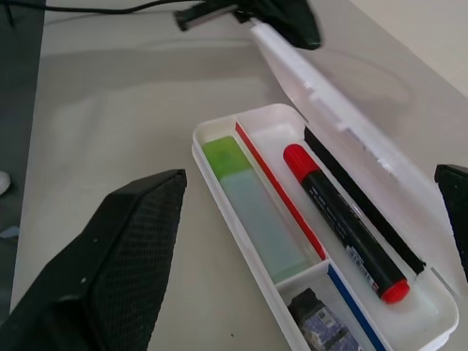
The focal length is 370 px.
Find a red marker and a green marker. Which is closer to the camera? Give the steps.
Red marker: at (385, 278), depth ≈ 19.8 cm
Green marker: at (283, 258), depth ≈ 21.9 cm
Comparison: 19.8 < 21.9
Answer: red marker
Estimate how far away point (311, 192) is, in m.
0.242
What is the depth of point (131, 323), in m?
0.067
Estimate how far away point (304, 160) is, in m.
0.255
